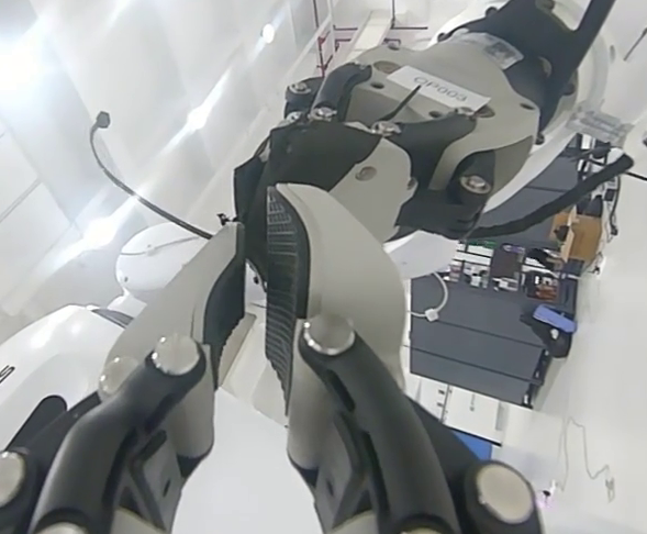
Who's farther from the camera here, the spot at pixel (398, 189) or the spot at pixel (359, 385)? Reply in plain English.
Comparing the spot at pixel (359, 385) and the spot at pixel (398, 189), the more distant object is the spot at pixel (398, 189).
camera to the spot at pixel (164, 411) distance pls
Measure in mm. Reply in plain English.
The z-distance from the camera to the spot at pixel (164, 411) is 78 millimeters.
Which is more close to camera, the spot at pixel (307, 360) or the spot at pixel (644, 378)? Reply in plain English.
In the depth comparison of the spot at pixel (307, 360) and the spot at pixel (644, 378), the closer one is the spot at pixel (307, 360).
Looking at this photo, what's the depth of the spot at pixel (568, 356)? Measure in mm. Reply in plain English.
The spot at pixel (568, 356) has a depth from the camera of 4996 millimeters.
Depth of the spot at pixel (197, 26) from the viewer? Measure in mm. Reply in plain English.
The image puts the spot at pixel (197, 26) at a depth of 5554 millimeters.
